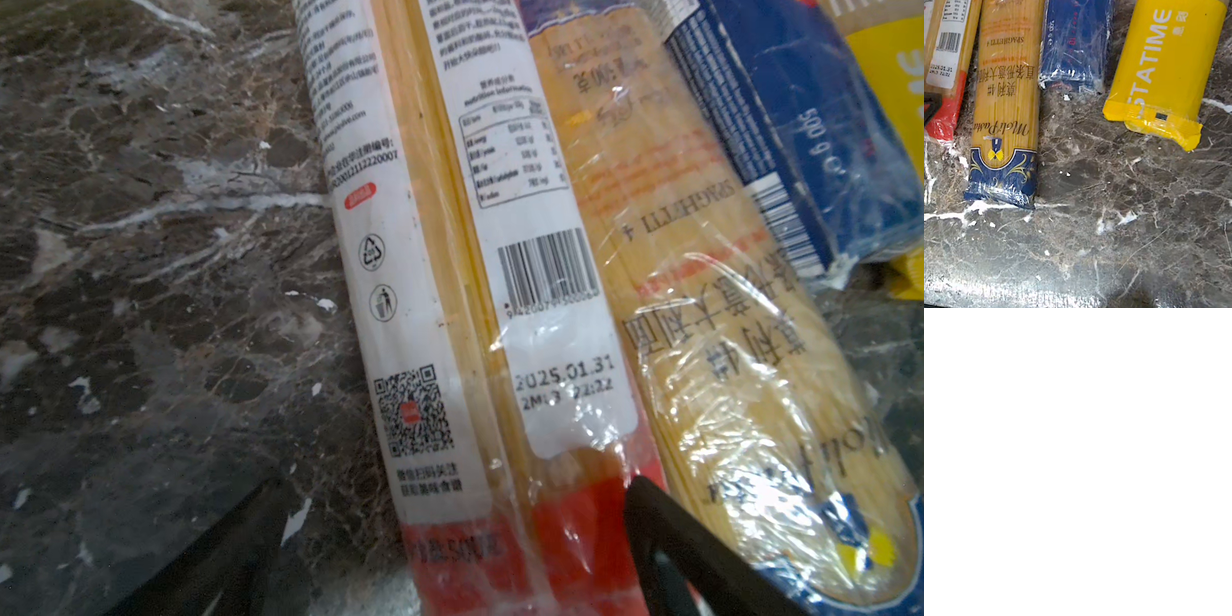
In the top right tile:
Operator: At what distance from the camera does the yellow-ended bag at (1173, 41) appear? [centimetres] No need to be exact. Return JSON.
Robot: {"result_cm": 32}
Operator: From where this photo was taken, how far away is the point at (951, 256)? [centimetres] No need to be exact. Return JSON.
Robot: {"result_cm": 35}
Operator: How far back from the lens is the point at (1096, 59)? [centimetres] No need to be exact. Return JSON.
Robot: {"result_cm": 32}
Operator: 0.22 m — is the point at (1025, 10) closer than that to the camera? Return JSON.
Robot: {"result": false}
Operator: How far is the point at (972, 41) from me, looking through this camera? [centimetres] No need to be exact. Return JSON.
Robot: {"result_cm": 34}
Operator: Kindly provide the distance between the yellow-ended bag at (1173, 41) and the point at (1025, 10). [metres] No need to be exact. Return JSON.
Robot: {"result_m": 0.15}
